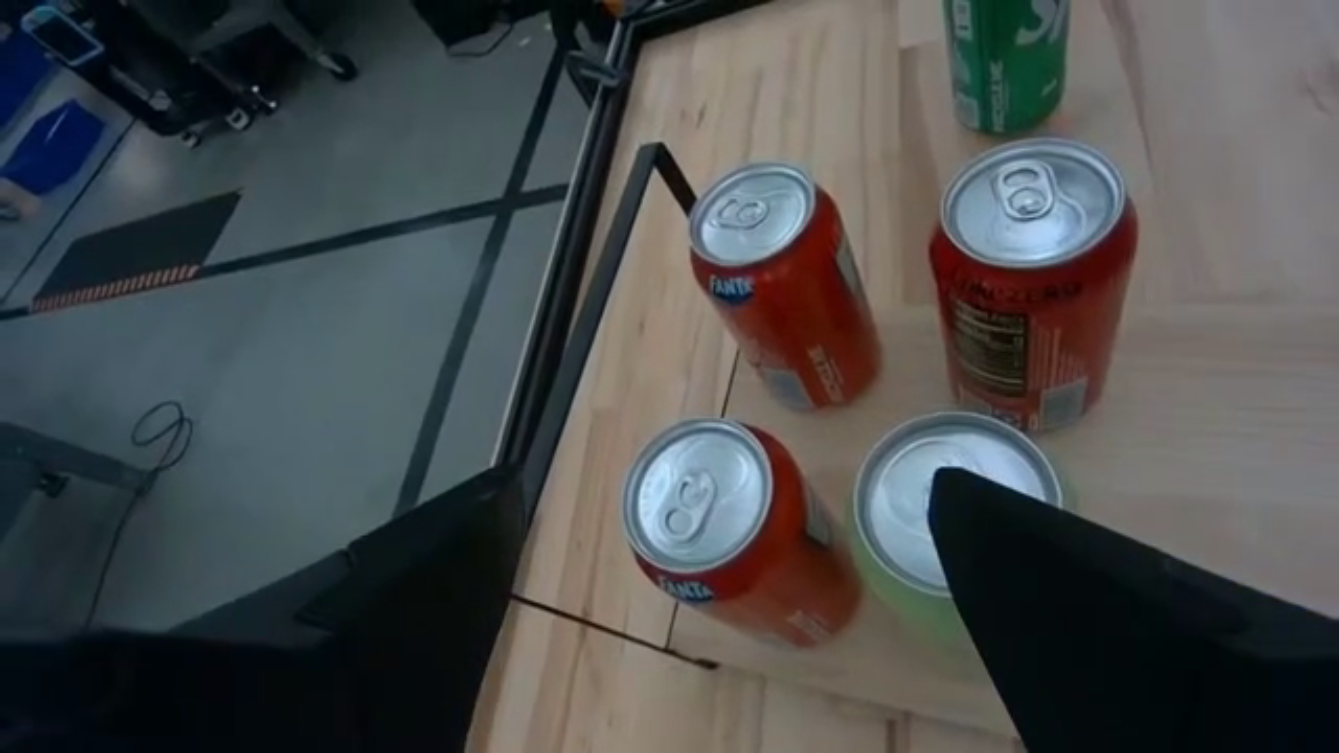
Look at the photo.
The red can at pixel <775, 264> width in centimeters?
~6.1 cm.
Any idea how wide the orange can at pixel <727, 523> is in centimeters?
~5.9 cm.
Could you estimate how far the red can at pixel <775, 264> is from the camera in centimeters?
~26.3 cm.
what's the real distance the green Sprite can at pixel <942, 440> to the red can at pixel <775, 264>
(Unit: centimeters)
~9.8 cm.
